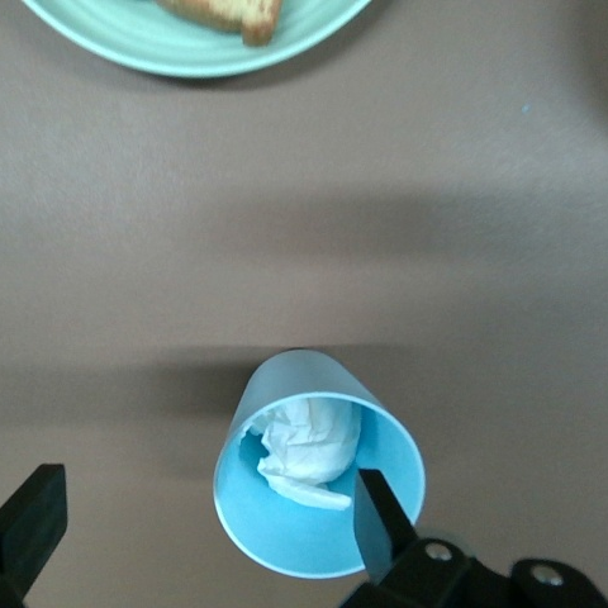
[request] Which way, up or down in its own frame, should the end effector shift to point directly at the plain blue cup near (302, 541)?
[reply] down
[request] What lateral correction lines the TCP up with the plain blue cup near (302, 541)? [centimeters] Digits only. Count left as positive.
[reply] -3.5
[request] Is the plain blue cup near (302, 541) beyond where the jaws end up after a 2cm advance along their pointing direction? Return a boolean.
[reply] true
